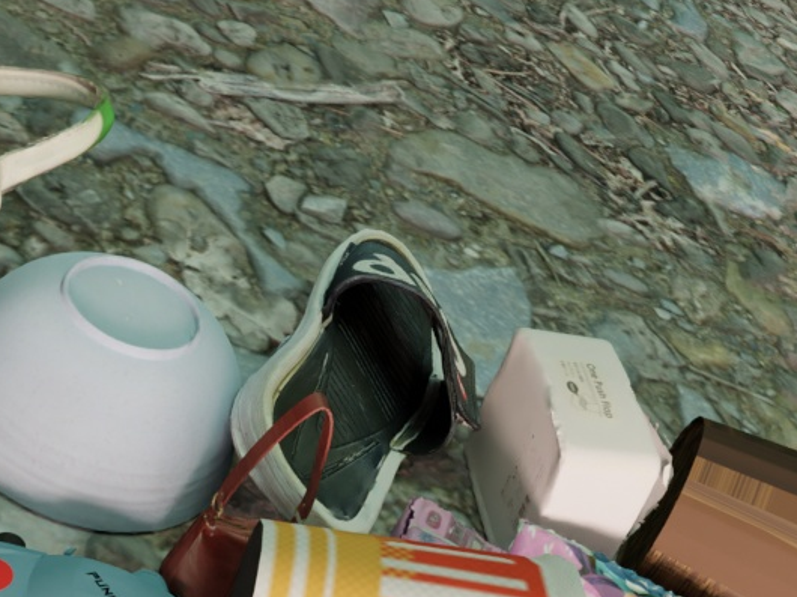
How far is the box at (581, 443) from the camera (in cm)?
71.5
